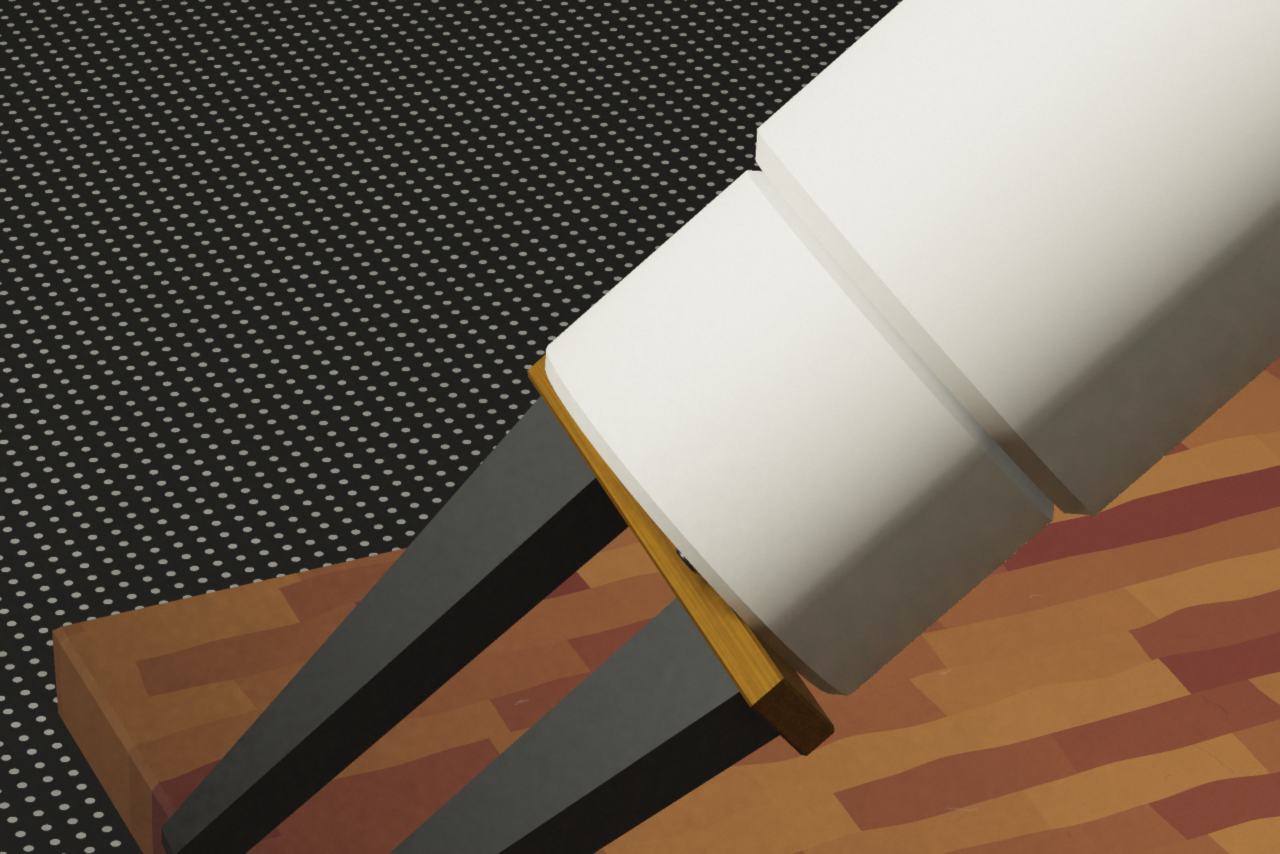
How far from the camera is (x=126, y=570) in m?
2.313

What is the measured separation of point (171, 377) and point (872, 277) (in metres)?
1.951

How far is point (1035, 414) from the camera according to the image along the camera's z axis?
574mm

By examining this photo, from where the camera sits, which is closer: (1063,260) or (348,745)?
(1063,260)

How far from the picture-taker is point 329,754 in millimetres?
628

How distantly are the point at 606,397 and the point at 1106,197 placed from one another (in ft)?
0.241

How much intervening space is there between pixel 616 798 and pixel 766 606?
0.111 ft

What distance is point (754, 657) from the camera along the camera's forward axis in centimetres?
57.7

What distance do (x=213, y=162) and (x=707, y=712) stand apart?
2195mm

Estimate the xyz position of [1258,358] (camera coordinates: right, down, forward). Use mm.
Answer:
(85, -9, 589)

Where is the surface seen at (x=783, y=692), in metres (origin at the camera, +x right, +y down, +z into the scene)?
(0.019, 0.035, 0.573)

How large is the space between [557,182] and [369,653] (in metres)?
2.104

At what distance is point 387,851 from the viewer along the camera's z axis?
3.415 ft

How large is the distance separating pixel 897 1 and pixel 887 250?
7.929ft

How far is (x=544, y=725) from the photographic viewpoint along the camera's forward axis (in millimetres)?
596

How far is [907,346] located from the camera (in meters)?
0.575

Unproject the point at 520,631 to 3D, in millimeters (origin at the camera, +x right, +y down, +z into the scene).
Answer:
(-31, 54, 1127)

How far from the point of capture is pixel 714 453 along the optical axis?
57.6cm

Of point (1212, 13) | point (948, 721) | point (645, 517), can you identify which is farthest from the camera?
point (948, 721)

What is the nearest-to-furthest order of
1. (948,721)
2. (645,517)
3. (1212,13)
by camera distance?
(1212,13), (645,517), (948,721)

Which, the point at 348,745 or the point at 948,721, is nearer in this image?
the point at 348,745

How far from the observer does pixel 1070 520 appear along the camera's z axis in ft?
3.865
